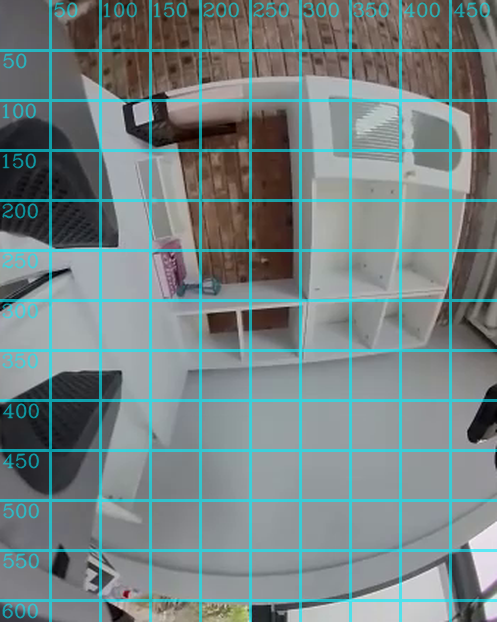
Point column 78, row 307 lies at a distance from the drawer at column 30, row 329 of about 107mm.
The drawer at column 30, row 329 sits 273mm from the camera.
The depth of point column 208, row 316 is 1149mm.
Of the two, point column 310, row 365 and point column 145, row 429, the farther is point column 310, row 365.
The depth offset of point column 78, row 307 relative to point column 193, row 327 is -676mm.
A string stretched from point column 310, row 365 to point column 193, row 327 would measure 654mm.
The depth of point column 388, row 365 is 1064mm.
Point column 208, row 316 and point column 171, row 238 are 488mm apart.
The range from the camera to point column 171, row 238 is 790mm.
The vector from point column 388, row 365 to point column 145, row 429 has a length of 1207mm.
